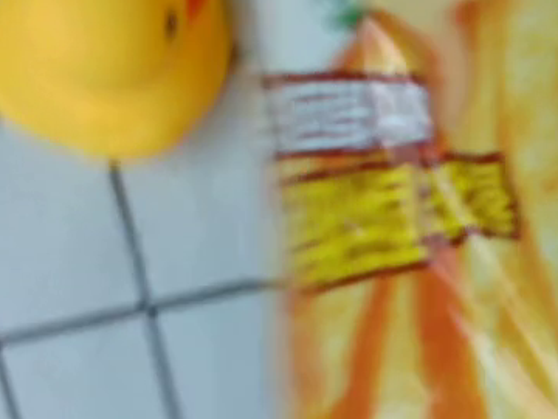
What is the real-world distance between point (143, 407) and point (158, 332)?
0.067 ft

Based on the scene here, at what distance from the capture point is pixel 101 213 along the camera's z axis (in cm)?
24.1

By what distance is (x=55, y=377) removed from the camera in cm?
24.9

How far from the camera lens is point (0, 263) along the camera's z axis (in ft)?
0.83

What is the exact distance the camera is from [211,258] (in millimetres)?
237

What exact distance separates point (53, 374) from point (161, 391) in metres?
0.03

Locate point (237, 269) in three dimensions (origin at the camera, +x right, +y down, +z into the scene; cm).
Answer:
(-1.0, 1.5, 23.6)

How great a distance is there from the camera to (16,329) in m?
0.25

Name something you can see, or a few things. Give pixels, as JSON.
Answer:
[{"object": "yellow rubber duck", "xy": [99, 33]}]

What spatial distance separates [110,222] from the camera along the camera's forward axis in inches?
9.48

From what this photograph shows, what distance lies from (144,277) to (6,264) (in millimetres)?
38

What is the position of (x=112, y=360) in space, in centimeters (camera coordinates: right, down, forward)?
(-4.3, 3.9, 24.4)

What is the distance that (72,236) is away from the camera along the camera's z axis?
0.801 ft

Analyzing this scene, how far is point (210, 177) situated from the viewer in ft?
0.77
